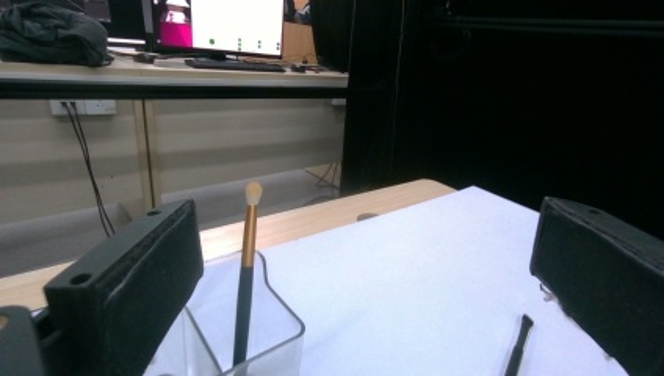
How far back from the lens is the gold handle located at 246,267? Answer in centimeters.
~19.3 centimeters
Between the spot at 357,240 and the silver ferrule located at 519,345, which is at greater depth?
The spot at 357,240
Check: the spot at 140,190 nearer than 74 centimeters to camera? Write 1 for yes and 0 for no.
0
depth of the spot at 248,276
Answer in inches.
~7.6 inches
